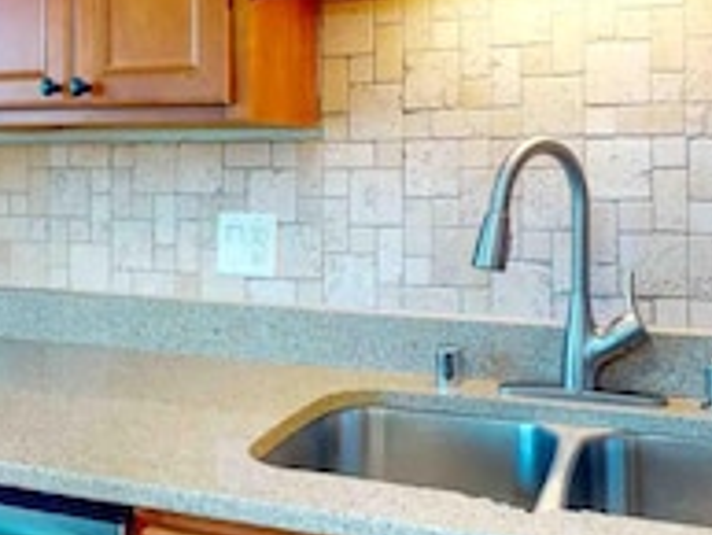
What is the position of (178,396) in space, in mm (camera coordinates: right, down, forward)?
(-271, 192, 1619)

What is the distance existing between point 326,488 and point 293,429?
1.04 feet

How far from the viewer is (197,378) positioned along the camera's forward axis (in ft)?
5.72

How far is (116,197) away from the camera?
2.00m

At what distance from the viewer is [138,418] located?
4.88 feet

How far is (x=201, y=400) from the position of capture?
1.60 meters

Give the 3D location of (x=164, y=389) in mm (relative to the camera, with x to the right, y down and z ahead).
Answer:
(-303, 186, 1666)

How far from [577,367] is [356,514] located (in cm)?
57

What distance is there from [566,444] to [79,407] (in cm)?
70

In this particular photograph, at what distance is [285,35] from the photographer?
5.41 ft

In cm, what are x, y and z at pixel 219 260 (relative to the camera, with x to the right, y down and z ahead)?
(-25, -2, 193)

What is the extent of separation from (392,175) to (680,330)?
52 cm

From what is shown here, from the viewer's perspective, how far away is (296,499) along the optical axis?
116 cm

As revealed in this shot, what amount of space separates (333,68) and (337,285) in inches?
14.9

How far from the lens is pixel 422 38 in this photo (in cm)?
172

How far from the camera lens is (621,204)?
1630 mm

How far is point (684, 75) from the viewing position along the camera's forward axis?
1.58 m

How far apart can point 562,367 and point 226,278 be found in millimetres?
639
